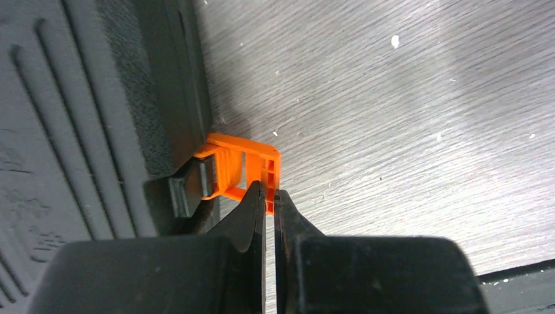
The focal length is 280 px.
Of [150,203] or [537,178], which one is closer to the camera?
[150,203]

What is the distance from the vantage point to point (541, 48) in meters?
0.14

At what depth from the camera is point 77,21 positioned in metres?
0.09

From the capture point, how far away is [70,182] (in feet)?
0.40

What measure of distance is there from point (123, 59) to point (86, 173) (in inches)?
2.10

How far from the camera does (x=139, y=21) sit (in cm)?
9.1

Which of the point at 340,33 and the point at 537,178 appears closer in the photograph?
the point at 340,33

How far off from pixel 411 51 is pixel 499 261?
173 millimetres

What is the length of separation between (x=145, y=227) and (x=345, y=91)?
123mm

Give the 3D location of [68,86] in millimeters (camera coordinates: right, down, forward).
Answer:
(-73, -25, 98)

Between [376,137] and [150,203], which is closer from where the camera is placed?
[150,203]

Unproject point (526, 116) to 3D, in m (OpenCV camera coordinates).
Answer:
(0.136, -0.022, 0.153)

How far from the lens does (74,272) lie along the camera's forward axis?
32mm

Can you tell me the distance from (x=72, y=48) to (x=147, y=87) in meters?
0.03

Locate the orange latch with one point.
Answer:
(243, 167)

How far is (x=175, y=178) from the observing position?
0.13 metres

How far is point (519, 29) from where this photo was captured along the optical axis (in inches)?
5.23

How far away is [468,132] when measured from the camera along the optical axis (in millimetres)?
160
